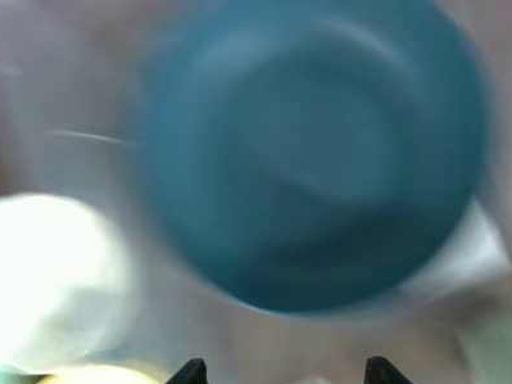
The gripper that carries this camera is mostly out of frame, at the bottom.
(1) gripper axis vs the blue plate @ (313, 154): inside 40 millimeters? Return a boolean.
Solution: True
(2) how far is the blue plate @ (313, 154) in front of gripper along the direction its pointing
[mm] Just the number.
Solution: 198
